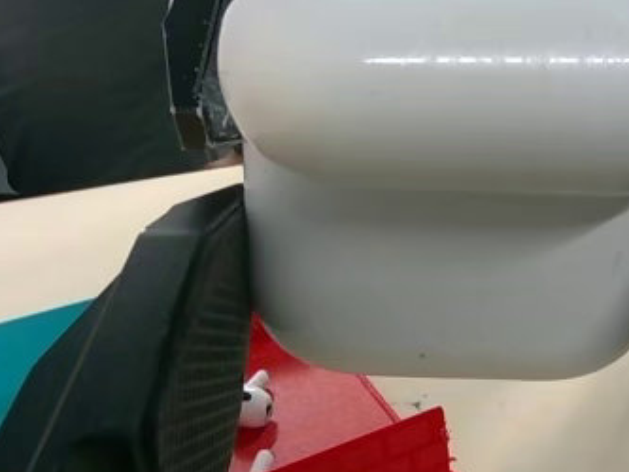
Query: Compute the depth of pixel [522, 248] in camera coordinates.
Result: 8.2 centimetres
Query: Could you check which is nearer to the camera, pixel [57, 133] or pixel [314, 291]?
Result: pixel [314, 291]
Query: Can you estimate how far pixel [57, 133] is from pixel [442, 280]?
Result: 95.2 centimetres
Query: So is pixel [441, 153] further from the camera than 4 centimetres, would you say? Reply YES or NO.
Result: YES
